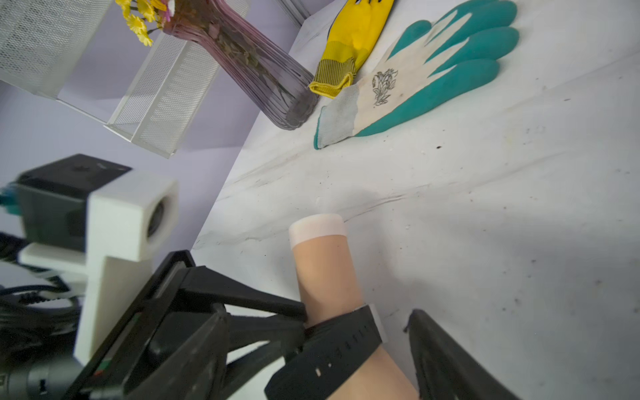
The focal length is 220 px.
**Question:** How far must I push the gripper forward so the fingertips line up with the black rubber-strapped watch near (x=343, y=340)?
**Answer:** Approximately 20 millimeters

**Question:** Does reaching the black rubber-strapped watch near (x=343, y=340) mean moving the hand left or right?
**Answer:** Right

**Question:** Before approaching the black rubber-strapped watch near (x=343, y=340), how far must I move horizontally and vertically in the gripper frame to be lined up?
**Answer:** Right 16 millimeters, down 43 millimeters

